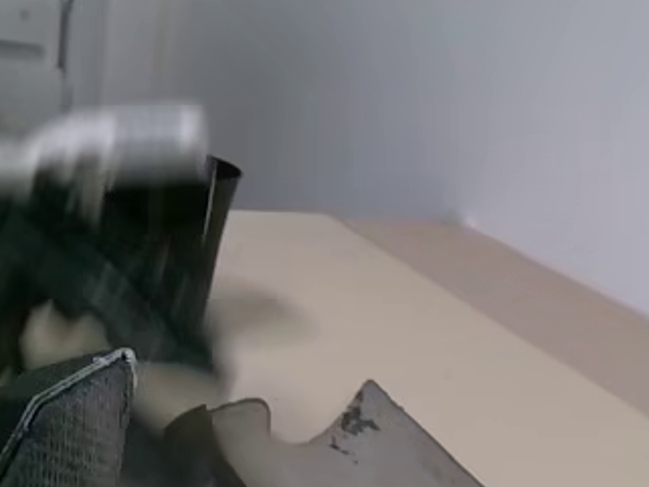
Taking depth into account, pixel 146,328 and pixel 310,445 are 8.0 inches apart.
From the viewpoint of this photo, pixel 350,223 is 33.9 inches away.
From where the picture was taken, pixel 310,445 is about 16.1 inches away.
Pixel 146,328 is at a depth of 9.0 inches.
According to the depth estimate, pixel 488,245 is 34.6 inches from the camera.
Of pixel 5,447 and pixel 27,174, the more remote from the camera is pixel 27,174.
